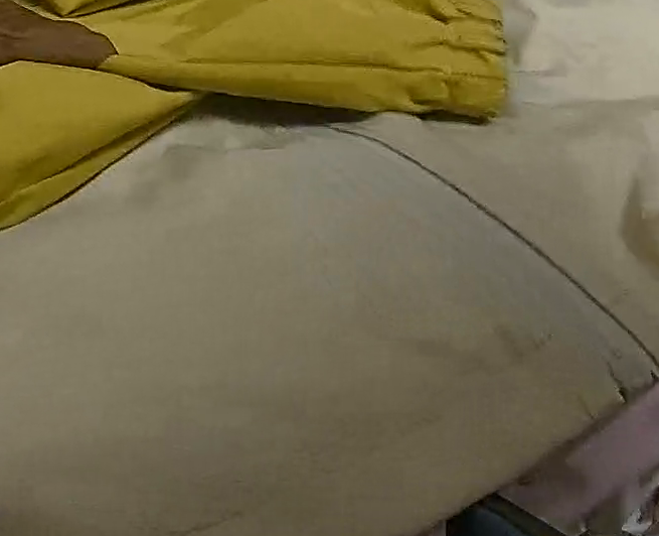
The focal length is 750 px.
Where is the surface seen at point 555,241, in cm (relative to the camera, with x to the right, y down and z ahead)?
(6.3, -0.8, 20.3)

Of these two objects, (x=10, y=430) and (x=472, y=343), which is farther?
(x=472, y=343)

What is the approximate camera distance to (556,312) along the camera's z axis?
182 millimetres

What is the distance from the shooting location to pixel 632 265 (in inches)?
7.70

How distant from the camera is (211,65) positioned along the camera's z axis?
25.0 cm

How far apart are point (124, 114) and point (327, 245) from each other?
86 millimetres

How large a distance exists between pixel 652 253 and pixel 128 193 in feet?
0.51

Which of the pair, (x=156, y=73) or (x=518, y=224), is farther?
(x=156, y=73)

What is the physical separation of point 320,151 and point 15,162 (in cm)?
9.7

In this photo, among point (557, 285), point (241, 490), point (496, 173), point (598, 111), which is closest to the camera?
point (241, 490)

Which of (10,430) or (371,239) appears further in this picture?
(371,239)

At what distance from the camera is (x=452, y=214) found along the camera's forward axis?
213 mm

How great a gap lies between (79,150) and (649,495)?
0.637 feet

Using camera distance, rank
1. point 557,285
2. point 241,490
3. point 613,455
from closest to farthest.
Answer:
point 241,490 < point 613,455 < point 557,285

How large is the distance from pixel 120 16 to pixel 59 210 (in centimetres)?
11.1

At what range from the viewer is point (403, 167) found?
233 mm

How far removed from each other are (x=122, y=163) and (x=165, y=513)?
13.5 cm

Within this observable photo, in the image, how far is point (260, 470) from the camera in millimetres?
148

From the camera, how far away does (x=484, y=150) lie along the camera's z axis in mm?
243

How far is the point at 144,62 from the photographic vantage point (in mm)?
248

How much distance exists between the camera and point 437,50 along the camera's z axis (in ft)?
0.87

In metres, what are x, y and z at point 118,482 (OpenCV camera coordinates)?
(-0.042, 0.043, 0.144)

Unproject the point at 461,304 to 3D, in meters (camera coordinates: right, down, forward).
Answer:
(0.032, 0.009, 0.184)
